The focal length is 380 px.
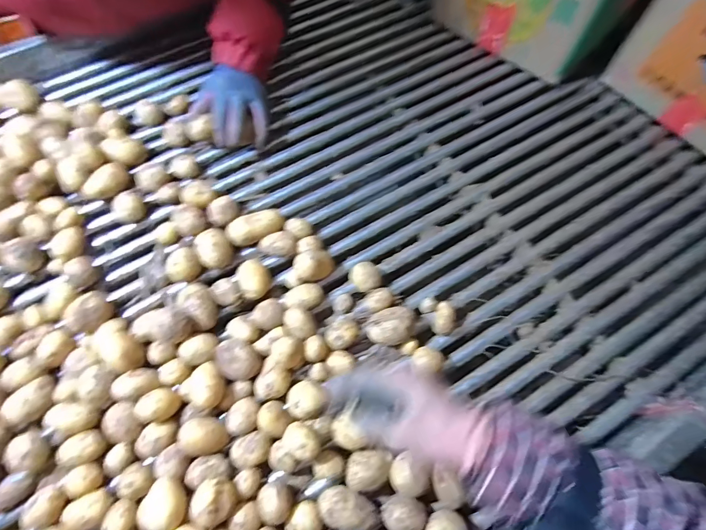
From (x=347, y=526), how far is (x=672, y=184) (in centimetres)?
68.5

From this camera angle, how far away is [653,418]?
45.7 cm

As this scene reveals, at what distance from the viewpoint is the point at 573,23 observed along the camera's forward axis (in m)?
0.566

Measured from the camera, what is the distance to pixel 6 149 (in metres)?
0.537

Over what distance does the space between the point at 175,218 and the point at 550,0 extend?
63.3 centimetres

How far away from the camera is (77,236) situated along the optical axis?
52.9cm

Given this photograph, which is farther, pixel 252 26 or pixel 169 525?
pixel 252 26

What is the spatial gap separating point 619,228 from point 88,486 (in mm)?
761

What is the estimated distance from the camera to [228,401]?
0.449 m

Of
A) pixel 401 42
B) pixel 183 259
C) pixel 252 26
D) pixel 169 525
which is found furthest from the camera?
pixel 401 42

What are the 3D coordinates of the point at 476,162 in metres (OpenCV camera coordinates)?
(0.200, -0.165, 0.614)

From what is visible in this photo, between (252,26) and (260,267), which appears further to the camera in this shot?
(252,26)

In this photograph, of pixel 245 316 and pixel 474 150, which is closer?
pixel 245 316

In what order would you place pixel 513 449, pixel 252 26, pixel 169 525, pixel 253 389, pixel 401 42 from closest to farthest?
pixel 513 449
pixel 169 525
pixel 253 389
pixel 252 26
pixel 401 42

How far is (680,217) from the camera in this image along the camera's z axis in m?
0.577

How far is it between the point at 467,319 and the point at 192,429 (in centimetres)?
35.9

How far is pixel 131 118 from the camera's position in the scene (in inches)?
23.95

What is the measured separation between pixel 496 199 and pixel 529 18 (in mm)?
297

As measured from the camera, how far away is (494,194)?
583mm

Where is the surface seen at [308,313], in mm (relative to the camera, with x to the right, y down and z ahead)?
(-56, 61, 485)

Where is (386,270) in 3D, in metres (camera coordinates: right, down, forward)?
(0.048, 0.008, 0.536)

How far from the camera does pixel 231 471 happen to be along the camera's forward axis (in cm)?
42.7

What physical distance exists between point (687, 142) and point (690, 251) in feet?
0.617
